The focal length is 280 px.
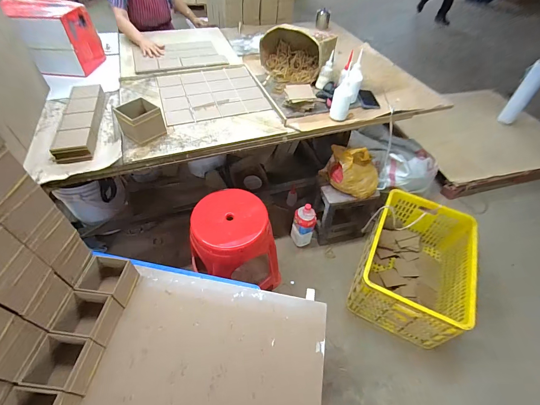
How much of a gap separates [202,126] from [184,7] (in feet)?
4.56

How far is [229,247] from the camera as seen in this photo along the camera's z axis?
1037mm

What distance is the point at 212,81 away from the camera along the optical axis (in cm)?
130.9

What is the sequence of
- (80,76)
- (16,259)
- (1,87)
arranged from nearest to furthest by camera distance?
(16,259) < (1,87) < (80,76)

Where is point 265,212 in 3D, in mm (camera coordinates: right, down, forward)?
(-19, 42, 1112)

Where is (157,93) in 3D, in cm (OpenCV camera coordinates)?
(-50.0, -48.5, 122.5)

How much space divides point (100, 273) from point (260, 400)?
2.040 ft

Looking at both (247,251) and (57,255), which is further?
(247,251)

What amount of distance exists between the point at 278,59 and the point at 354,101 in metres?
0.46

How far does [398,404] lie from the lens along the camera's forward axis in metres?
1.09

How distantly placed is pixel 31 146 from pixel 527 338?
2.29m

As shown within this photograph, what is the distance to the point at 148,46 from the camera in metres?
1.51

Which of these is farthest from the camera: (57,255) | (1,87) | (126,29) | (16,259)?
(126,29)

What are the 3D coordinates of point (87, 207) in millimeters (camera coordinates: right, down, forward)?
(-925, 26, 1402)

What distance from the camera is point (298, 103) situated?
1.18 m

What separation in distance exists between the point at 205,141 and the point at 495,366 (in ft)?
5.70

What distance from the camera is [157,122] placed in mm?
1003

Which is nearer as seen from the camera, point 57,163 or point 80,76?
point 57,163

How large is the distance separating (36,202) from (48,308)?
27.9 cm

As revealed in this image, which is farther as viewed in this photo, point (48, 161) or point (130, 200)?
point (130, 200)

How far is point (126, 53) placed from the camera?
1496 millimetres

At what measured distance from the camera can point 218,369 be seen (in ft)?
2.49

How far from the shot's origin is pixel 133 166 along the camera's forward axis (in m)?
0.97
